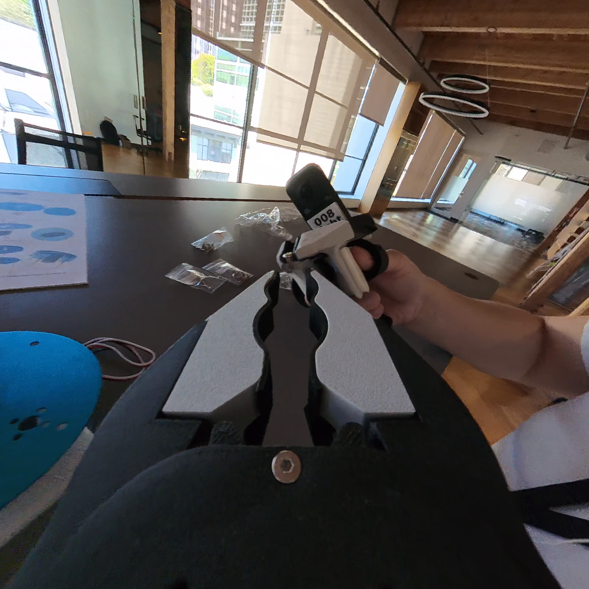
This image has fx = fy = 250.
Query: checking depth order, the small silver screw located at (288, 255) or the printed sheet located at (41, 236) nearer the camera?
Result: small silver screw
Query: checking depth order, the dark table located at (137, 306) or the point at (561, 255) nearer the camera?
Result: dark table located at (137, 306)
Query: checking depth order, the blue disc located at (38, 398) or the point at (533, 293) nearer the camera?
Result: blue disc located at (38, 398)
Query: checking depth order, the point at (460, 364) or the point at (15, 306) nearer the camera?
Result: point at (15, 306)
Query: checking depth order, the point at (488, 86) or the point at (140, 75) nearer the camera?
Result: point at (140, 75)
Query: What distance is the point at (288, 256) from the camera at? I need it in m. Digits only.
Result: 0.144
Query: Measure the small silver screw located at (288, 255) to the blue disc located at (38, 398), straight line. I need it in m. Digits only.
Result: 0.162
